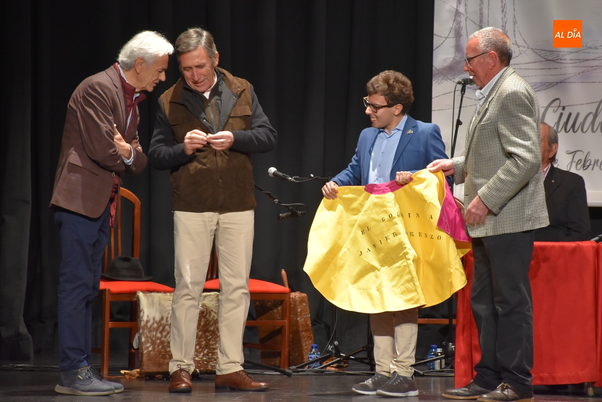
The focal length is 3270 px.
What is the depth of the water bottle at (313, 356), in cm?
1768.0
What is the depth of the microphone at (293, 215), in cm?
1680.0
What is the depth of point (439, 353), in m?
17.422
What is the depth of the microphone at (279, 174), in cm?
1690.0
